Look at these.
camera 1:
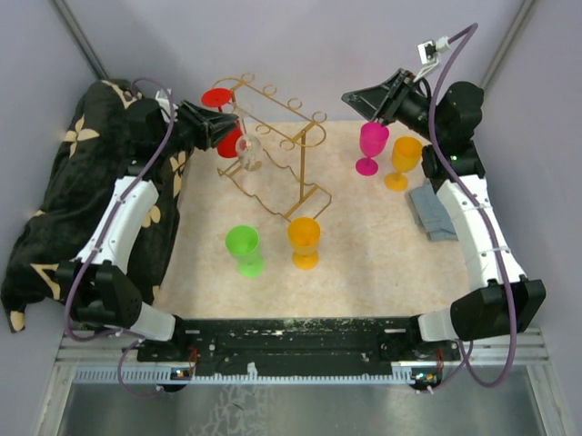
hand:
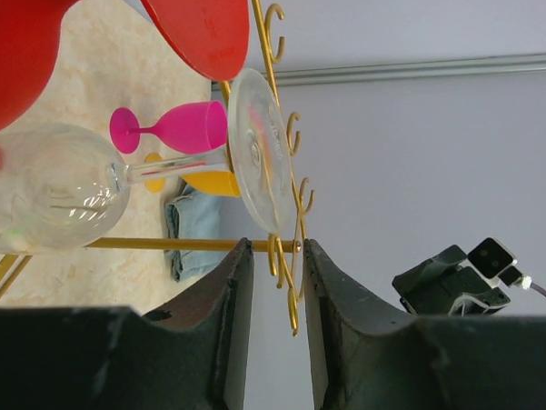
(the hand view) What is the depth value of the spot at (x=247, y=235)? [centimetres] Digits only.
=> 90.6
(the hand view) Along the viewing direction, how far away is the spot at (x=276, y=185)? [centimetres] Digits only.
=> 17.2
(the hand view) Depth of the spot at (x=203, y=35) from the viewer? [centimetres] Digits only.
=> 10.1
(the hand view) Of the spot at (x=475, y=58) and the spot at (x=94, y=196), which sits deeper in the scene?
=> spot at (x=475, y=58)
